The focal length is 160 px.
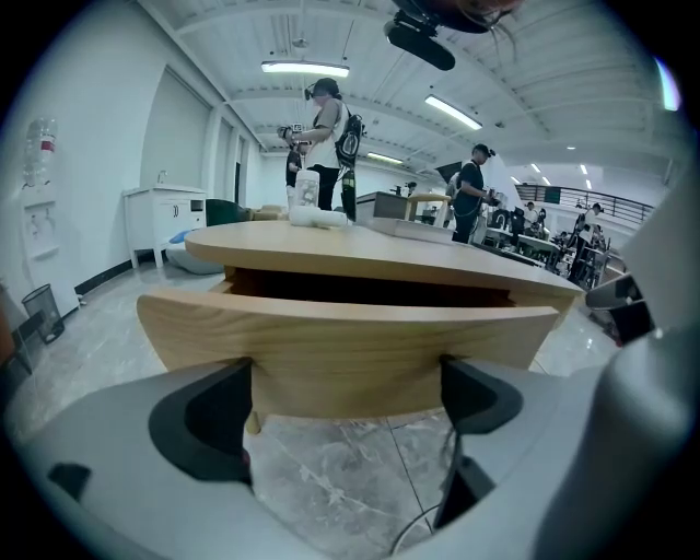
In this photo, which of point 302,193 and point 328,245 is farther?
point 302,193

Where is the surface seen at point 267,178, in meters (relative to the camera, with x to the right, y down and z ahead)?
(-2.676, -3.323, 4.626)

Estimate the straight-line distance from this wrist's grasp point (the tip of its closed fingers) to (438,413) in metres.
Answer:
0.508

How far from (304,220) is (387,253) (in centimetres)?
24.1

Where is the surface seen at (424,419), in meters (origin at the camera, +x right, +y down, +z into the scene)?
(0.217, 0.400, 0.365)

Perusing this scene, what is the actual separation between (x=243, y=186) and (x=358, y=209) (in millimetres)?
3843

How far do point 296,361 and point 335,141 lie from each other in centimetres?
138.1

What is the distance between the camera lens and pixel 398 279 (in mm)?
127

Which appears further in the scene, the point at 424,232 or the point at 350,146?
the point at 350,146

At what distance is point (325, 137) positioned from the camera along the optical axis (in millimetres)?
960

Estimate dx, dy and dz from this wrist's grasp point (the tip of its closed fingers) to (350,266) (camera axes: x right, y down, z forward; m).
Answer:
(-0.007, -0.063, 0.010)

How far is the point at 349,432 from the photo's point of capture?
0.333 meters

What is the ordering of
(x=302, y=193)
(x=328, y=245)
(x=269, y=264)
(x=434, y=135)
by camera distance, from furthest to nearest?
(x=434, y=135) → (x=302, y=193) → (x=328, y=245) → (x=269, y=264)

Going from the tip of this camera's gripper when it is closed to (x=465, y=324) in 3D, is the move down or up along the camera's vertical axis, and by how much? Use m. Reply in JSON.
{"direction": "up", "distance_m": 0.028}

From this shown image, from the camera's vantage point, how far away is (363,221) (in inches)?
69.15

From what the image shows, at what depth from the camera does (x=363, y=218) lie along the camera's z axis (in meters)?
1.762

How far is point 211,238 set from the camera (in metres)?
0.142

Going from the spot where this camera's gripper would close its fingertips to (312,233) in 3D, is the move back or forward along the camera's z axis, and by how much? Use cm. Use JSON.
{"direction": "forward", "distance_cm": 12.7}

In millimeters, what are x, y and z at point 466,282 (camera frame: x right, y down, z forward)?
(108, 3, 133)

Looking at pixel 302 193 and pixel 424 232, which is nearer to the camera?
pixel 424 232

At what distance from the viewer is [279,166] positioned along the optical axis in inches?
179.85

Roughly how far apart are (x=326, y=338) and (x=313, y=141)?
1400 mm

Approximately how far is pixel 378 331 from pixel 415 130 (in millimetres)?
4994

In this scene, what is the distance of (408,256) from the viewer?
0.150 metres

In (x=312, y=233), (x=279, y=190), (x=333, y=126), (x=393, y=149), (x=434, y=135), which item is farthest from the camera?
(x=279, y=190)

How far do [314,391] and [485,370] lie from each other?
0.301 feet

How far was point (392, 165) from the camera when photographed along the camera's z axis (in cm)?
490.2
